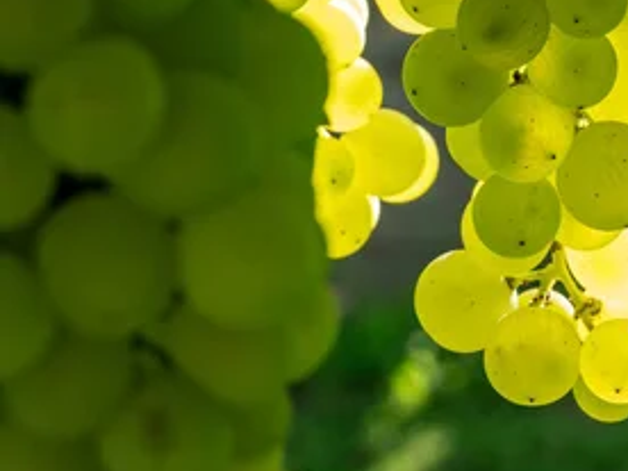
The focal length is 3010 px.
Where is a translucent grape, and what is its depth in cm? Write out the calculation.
Position in the image: (533, 356)
Endpoints: (513, 401), (554, 306)
Apparent span = √((554 - 513)² + (401 - 306)²) = 103 px
True span ≈ 1.5 cm
Depth = focal length × true span / apparent span = 3010 × 1.5 / 103 = 43.8 cm
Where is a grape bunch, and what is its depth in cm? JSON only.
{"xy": [337, 23], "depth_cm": 46.7}
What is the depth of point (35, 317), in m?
0.304
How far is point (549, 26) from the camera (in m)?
0.435
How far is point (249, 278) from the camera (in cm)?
30.4
